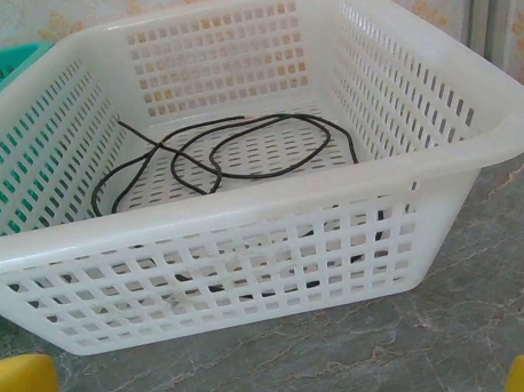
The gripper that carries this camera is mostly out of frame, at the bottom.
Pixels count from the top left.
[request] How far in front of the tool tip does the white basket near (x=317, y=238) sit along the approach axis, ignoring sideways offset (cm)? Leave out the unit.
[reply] 8.1
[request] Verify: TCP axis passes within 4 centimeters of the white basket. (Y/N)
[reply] Y.
